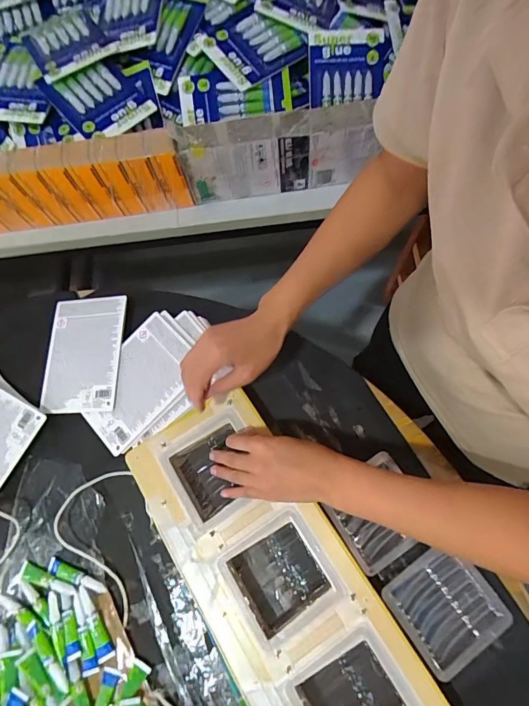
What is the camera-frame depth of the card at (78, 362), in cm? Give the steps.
Edge pixels: (91, 298), (75, 413)
Physical size across the line of sight ~ 16.7 cm
Apparent size = sqrt((91 - 75)**2 + (413 - 298)**2) = 116 px
Focal length ~ 390 px
Depth = focal length * physical size / apparent size = 390 * 16.7 / 116 = 56.1 cm
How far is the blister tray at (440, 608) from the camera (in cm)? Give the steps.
Edge pixels: (412, 563), (483, 652)
Physical size across the line of sight ~ 12.6 cm
Apparent size = sqrt((483 - 412)**2 + (652 - 563)**2) = 114 px
Depth = focal length * physical size / apparent size = 390 * 12.6 / 114 = 43.1 cm
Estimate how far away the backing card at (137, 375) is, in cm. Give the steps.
Edge pixels: (93, 430), (189, 337)
Physical size across the line of sight ~ 18.3 cm
Apparent size = sqrt((189 - 93)**2 + (430 - 337)**2) = 134 px
Depth = focal length * physical size / apparent size = 390 * 18.3 / 134 = 53.3 cm
